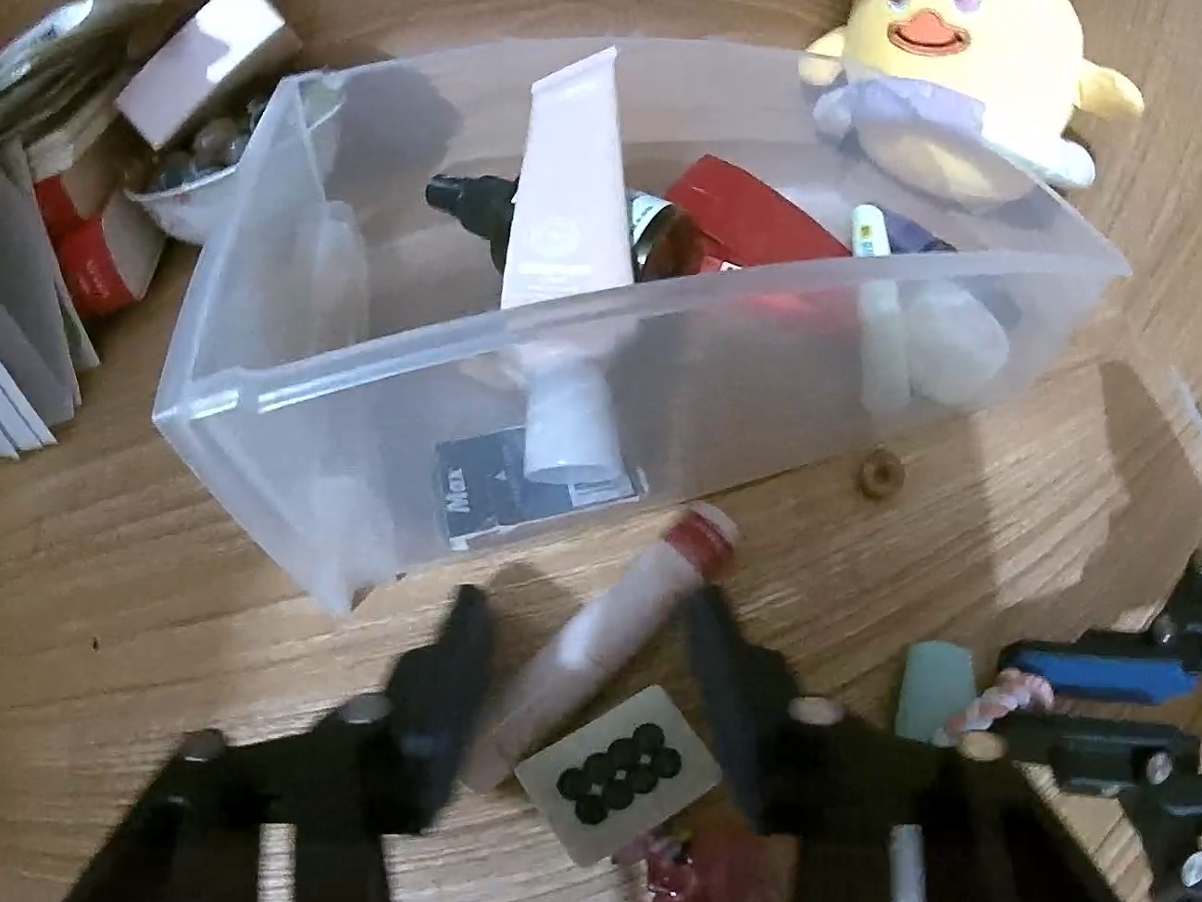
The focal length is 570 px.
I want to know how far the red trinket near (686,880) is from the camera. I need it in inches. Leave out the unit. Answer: 3.5
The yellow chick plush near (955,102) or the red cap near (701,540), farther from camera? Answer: yellow chick plush
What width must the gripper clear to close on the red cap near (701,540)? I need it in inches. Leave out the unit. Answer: 0.6
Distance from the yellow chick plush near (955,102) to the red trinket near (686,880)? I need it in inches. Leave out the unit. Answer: 12.1
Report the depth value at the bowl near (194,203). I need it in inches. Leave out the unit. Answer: 6.4
